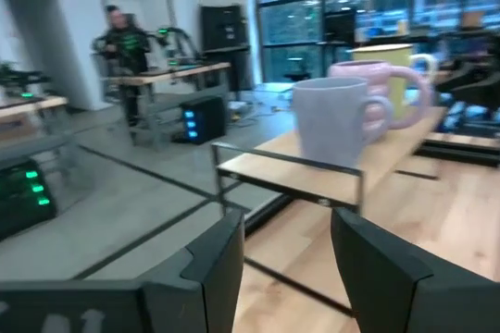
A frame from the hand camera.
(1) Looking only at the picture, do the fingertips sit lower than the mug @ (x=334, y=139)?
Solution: yes
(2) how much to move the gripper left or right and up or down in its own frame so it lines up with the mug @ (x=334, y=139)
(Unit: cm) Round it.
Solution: 7cm right / 3cm down
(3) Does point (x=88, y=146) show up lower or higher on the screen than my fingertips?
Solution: higher
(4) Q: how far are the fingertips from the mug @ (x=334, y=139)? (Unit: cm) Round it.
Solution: 24cm
